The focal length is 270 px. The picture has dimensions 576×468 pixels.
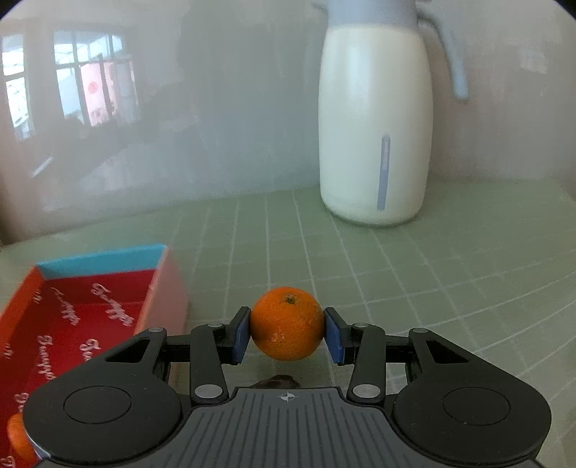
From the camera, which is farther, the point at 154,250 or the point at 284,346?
the point at 154,250

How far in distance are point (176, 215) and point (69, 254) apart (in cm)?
17.7

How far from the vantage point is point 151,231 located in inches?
12.66

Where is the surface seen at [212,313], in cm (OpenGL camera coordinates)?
(-6.1, -5.2, -20.7)

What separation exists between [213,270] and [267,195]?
0.511 ft

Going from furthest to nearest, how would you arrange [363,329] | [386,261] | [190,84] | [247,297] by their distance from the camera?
[190,84] → [386,261] → [247,297] → [363,329]

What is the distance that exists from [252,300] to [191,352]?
136mm

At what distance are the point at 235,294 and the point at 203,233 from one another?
4.43 inches

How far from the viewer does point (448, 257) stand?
234 millimetres

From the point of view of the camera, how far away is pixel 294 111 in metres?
0.324

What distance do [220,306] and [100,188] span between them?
32.7 cm

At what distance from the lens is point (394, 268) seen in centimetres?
23.0

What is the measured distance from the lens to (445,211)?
30.2 cm

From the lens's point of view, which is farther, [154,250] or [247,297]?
[247,297]

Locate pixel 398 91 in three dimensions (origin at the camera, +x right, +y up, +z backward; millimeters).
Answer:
(100, 143, -201)

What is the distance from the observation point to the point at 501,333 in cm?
15.6

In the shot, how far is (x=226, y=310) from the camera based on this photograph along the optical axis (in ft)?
0.681

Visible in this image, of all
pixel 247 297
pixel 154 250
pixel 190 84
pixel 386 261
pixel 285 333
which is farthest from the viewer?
pixel 190 84

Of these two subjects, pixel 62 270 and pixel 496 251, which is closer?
pixel 62 270

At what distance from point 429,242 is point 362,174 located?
0.325ft

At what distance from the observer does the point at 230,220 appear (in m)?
0.320

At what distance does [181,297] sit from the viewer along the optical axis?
0.653 ft

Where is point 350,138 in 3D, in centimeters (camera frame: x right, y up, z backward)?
(5.8, 10.4, -23.7)
